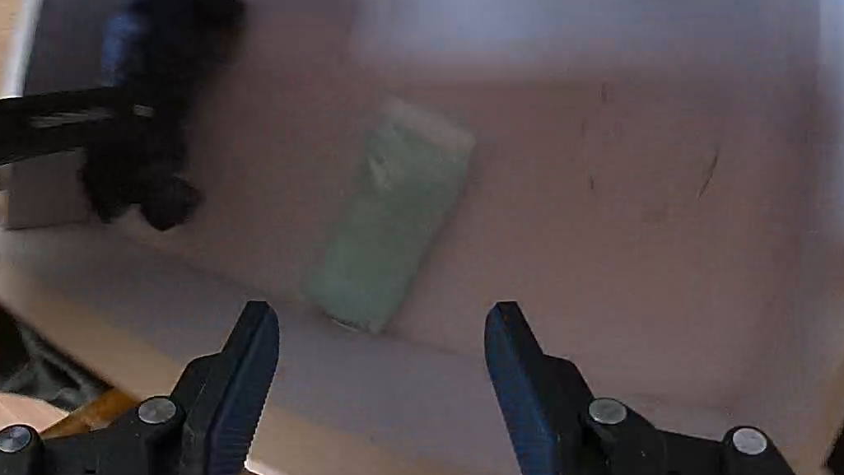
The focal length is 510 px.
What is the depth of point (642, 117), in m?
0.193
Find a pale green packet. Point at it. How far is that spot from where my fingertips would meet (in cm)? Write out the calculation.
Where the fingertips would meet: pixel (383, 314), depth ~ 12.9 cm
Pale green packet: pixel (416, 155), depth ~ 22.4 cm
Ahead = object depth - fingertip depth = 22.4 - 12.9 = 9.5 cm
Right of the fingertips ~ 1.5 cm
Down from the fingertips ~ -4.5 cm
Straight-line distance = sqrt(ahead**2 + right**2 + down**2) = sqrt(9.5**2 + 1.5**2 + (-4.5)**2) = 10.6 cm
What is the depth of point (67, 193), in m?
0.263
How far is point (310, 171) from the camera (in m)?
0.240
